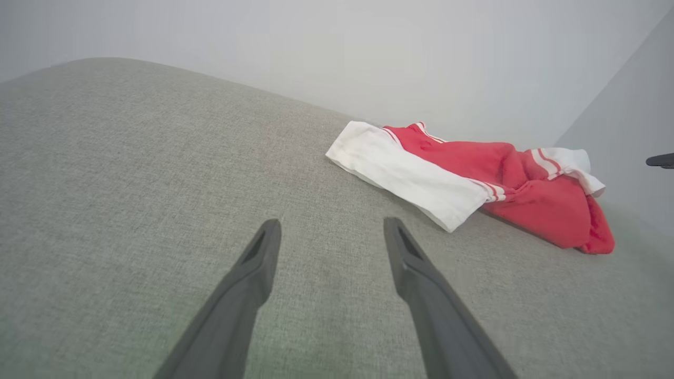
Using depth, how far is the point at (x=461, y=277) from the point at (x=109, y=29) (cm)? Reply in plain English. A string stretched from the point at (x=461, y=277) to the point at (x=109, y=29) would measure 72.4 centimetres.
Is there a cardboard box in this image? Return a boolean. False
